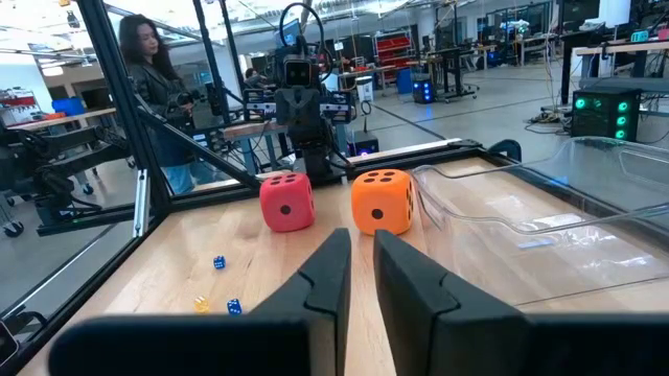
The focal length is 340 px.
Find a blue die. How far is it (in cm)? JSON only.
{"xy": [220, 260], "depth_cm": 50.4}
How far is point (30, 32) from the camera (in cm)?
379.8
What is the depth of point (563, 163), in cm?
49.8
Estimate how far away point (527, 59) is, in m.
5.139
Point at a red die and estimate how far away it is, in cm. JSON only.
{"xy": [286, 202], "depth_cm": 55.4}
